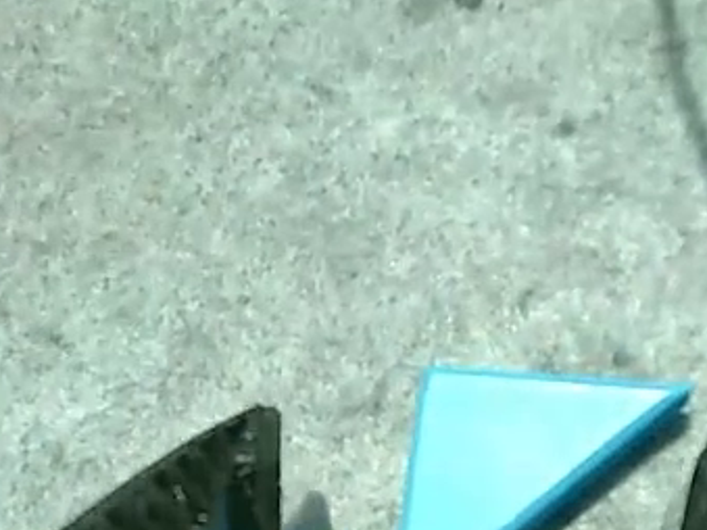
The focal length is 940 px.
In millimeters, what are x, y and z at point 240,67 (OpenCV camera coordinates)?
(-19, -34, 161)

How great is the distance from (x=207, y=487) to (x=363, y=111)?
0.225 feet

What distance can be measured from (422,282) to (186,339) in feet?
0.123

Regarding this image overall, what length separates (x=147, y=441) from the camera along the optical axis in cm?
14.0

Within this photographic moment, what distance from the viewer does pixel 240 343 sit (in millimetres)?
142

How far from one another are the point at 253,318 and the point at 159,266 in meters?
0.020

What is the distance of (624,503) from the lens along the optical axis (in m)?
0.118

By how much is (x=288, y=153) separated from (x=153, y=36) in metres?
0.039

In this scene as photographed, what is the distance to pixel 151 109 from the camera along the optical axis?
163 millimetres

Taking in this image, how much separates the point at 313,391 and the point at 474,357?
24 millimetres

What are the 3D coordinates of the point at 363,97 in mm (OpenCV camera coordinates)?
(2, -27, 151)

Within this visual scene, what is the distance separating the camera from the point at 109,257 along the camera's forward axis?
0.506 feet

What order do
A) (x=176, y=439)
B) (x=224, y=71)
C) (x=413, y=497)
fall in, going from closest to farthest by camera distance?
(x=413, y=497) → (x=176, y=439) → (x=224, y=71)

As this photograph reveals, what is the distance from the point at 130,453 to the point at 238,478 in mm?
37

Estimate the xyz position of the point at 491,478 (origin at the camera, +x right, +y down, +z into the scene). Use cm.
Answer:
(1.7, 2.6, 11.5)

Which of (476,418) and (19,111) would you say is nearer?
(476,418)

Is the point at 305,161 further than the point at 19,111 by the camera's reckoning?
No

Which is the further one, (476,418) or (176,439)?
(176,439)

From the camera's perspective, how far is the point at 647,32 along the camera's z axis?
0.460ft

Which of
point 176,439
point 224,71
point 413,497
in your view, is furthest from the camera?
point 224,71

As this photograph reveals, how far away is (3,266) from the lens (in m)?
0.160

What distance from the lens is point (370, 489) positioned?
12.8cm

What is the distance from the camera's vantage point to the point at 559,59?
0.469ft
